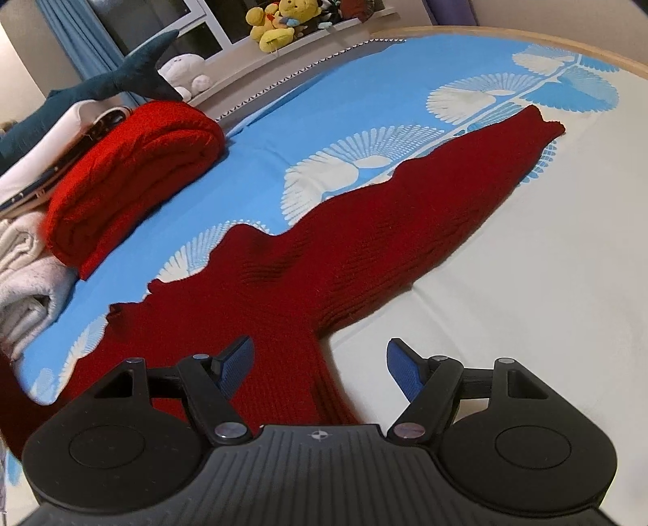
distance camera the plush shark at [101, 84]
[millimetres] About 581 millimetres from the camera.
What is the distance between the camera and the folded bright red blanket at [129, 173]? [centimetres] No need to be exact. I'd say 60 centimetres.
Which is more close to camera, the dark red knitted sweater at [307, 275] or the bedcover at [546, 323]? Closer: the bedcover
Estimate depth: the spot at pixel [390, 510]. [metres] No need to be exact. Close to 0.04 metres.
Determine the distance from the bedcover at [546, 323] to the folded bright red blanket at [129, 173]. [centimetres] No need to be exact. I'd say 81 centimetres.
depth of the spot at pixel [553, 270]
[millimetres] It's about 201 millimetres away.
